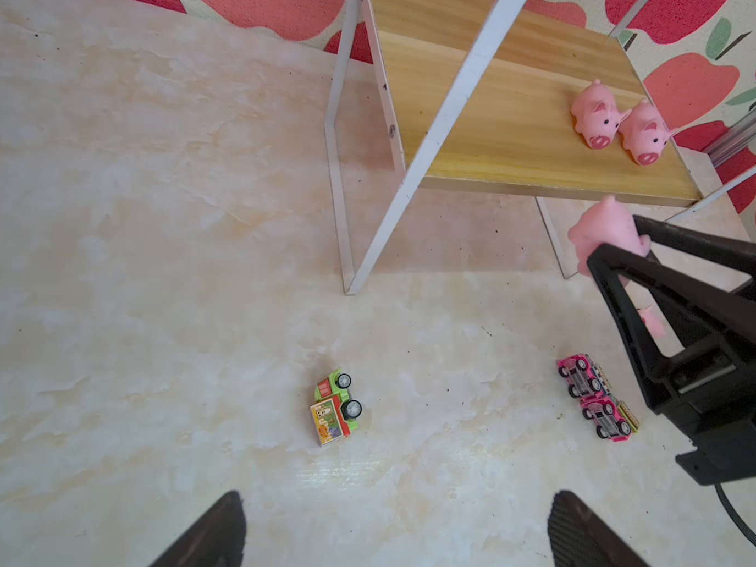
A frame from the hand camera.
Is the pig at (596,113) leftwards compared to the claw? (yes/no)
No.
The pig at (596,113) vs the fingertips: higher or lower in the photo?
Higher.
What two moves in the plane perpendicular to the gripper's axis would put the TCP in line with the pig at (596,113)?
15.2 cm right and 7.8 cm up.
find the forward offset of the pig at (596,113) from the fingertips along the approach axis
25.3 cm.
